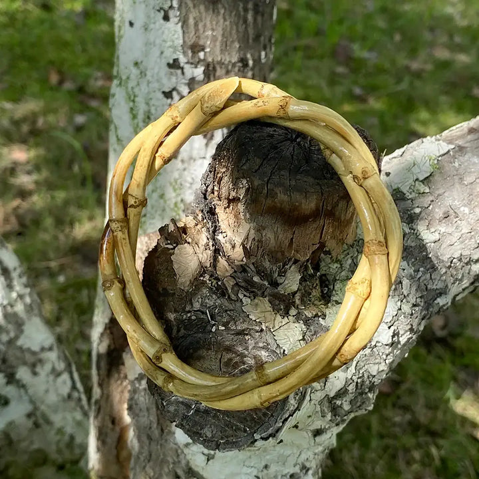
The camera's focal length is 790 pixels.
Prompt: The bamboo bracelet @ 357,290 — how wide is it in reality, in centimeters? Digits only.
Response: 11.2

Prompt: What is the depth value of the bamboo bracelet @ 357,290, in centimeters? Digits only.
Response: 26.0

